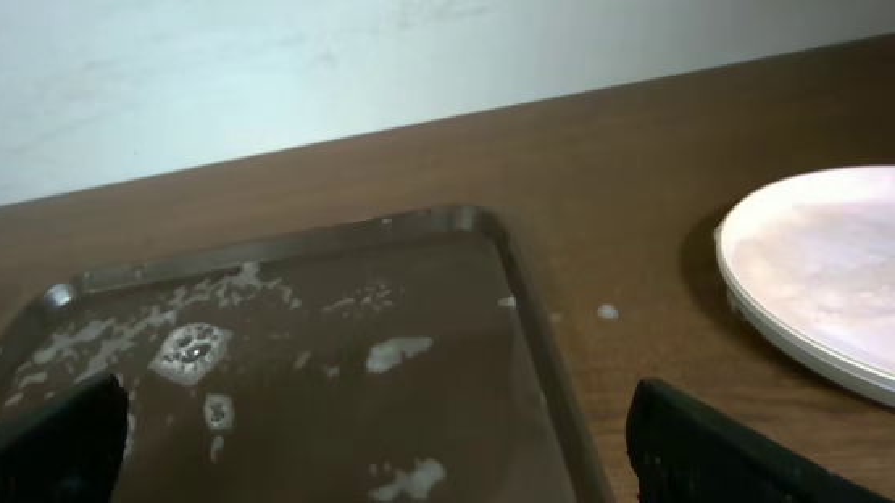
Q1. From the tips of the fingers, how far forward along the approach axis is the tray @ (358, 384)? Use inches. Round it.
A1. 7 inches.

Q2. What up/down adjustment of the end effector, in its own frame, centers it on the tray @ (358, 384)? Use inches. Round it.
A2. Down 6 inches.

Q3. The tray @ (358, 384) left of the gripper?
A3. Yes.

